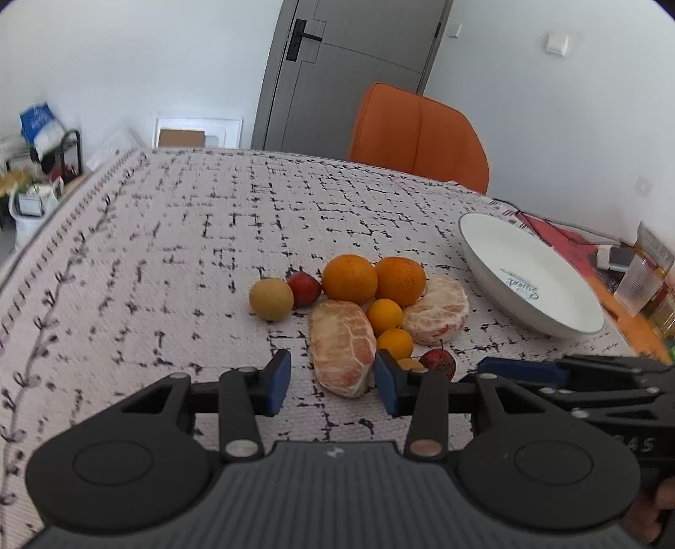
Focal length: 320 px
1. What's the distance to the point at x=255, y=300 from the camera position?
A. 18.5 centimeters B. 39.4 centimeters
A
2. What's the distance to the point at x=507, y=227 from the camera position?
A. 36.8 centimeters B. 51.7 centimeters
A
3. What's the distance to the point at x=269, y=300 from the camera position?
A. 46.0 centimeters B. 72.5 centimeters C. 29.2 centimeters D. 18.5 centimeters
D
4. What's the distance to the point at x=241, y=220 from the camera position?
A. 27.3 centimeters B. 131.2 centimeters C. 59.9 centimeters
A
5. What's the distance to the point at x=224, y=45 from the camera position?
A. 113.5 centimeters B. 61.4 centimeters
A
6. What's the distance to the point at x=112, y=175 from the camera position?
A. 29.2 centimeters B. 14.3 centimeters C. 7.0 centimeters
A
